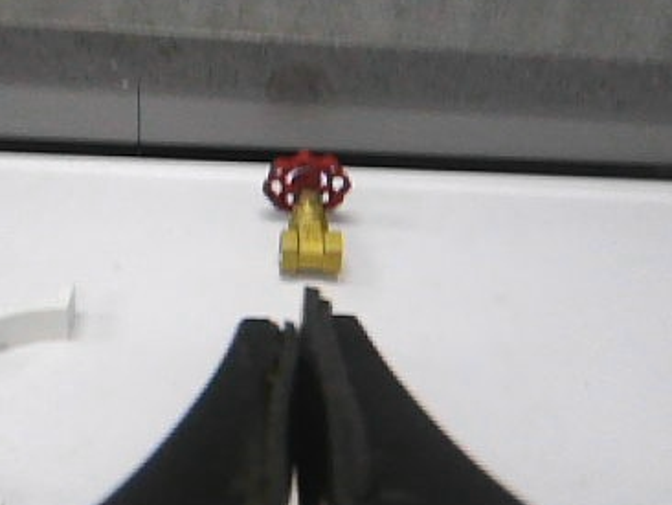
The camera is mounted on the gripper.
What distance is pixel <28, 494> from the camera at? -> Estimated at 14.8in.
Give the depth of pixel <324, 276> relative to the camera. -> 20.1in or so.
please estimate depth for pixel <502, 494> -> Looks like 3.2in.
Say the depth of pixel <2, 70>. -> The depth is 21.7in.
